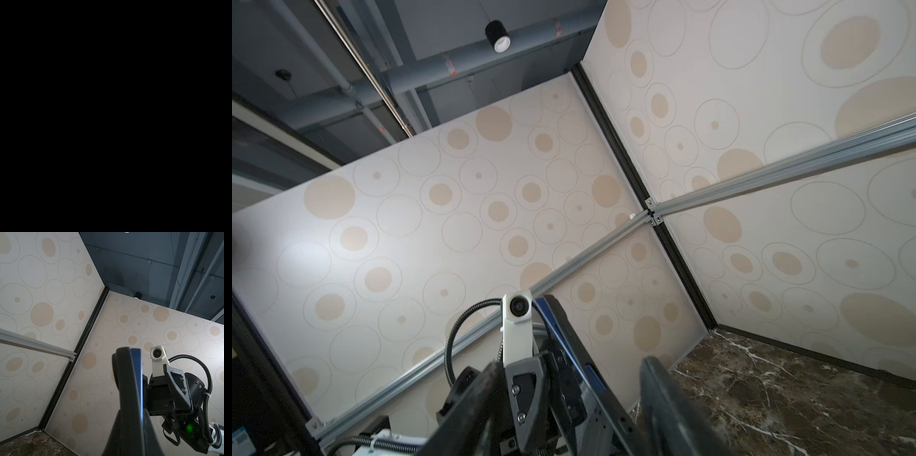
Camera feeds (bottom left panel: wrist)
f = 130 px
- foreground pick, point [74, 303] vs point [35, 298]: Point [35, 298]
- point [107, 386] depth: 79.2 cm
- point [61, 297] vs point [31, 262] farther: Point [61, 297]
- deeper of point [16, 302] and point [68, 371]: Point [68, 371]
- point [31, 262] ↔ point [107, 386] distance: 65.4 cm
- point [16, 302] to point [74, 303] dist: 27.6 cm
